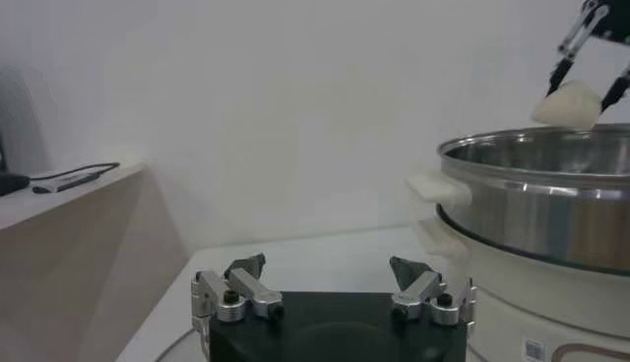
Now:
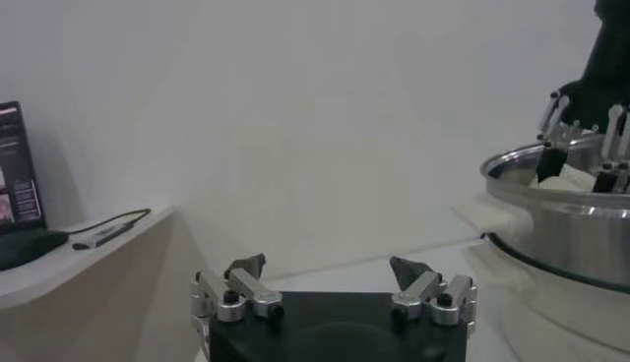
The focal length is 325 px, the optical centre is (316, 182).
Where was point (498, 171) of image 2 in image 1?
[455, 153]
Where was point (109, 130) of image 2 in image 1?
[81, 79]
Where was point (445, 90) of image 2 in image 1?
[421, 75]
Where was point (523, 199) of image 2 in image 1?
[466, 175]
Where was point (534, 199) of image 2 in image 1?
[476, 175]
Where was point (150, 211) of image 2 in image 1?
[118, 164]
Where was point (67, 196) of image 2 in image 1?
[31, 143]
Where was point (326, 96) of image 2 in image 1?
[305, 69]
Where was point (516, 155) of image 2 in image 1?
[472, 142]
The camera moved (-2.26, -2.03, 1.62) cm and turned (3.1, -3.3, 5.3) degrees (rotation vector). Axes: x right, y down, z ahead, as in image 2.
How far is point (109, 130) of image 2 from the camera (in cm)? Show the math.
Match in image 1: (81, 79)
Lens distortion: small
Without the rotation = (81, 79) rotated by (-3.1, 3.3, -5.3) degrees = (104, 122)
Disparity in y = 122 − 130 = -8 px, too small to triangulate
Depth ≈ 65.6 cm
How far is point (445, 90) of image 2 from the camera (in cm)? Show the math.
Match in image 1: (421, 75)
Lens distortion: small
Without the rotation = (421, 75) rotated by (-3.1, 3.3, -5.3) degrees = (430, 82)
Disparity in x = 430 − 445 = -15 px
Pixels from centre = 430 − 316 = 114 px
Depth = (focal length × move right − pixels from centre × move ahead) / disparity = (325 × (-2.26) − 114 × 1.62) / (-15) = (-734.5 − 184.68) / (-15) = -919.18 / (-15) = 61.3 cm
